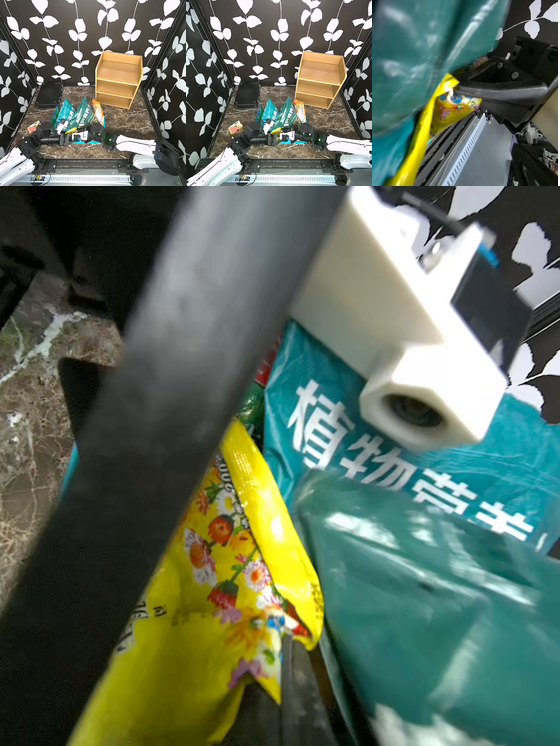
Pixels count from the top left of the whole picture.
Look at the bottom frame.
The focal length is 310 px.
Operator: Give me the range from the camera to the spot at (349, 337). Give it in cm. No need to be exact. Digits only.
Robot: 9
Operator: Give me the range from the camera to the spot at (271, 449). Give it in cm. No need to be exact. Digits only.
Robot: 12
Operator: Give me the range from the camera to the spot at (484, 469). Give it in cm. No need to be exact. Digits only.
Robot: 13
